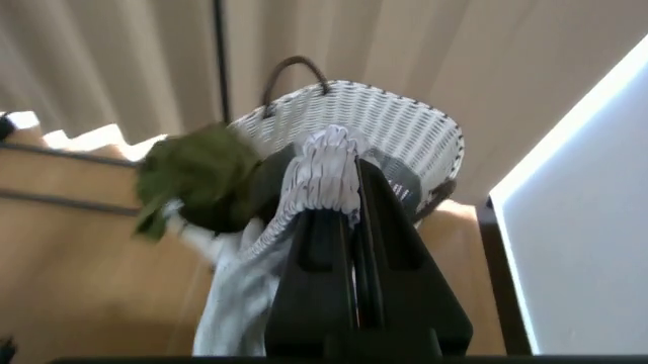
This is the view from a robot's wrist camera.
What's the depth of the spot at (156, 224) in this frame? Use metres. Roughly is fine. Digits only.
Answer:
0.44
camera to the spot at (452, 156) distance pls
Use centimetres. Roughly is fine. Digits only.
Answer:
64
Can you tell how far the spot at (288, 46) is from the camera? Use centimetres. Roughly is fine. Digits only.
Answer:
75
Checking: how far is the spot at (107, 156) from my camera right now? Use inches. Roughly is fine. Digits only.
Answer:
40
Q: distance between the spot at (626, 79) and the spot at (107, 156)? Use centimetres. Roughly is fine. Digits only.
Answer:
137
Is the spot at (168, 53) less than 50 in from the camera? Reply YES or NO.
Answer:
YES.
